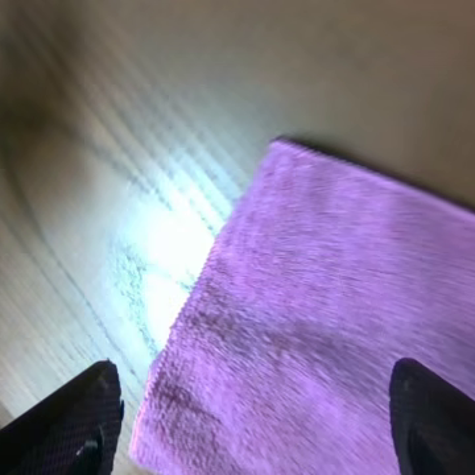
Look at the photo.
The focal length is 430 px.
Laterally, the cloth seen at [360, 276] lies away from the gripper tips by 2 inches right.
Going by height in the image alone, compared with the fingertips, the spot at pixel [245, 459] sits lower.
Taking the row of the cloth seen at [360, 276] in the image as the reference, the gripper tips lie below it.
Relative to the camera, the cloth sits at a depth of 7 inches.
